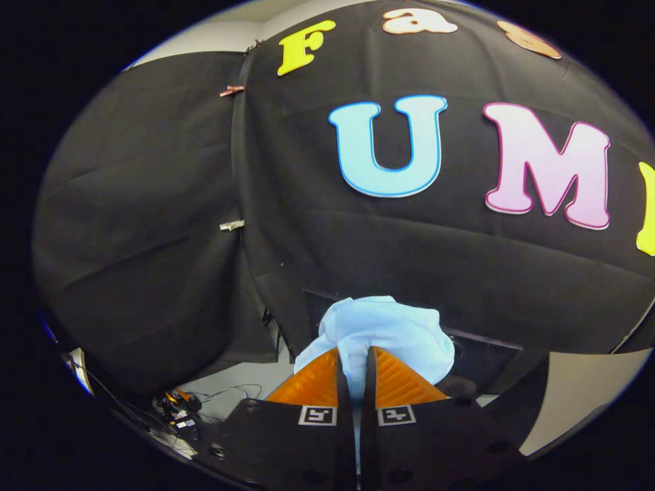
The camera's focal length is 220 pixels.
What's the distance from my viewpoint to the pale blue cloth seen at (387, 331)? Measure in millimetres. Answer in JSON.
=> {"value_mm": 135}
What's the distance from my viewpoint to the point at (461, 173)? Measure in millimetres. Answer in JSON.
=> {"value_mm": 413}
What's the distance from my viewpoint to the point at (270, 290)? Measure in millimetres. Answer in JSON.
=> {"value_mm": 990}
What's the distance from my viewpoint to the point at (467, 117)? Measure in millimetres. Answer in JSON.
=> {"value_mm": 347}
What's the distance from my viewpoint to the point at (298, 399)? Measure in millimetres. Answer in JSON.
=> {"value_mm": 74}
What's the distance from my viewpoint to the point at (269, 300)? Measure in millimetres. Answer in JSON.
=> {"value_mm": 1000}
